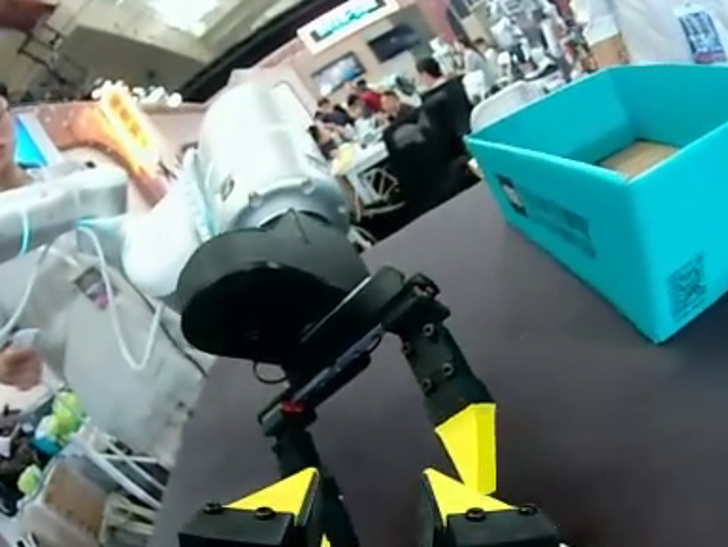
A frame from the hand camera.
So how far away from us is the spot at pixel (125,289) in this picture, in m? Approximately 0.761 m.
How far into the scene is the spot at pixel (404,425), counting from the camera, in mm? The depth is 354 mm.
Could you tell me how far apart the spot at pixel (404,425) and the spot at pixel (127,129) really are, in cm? It's about 517.2 cm.
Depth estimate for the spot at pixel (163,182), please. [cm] Somewhere near 422.7 cm.
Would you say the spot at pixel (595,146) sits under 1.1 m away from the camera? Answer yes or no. Yes.
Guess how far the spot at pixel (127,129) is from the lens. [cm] It's about 408.7 cm away.
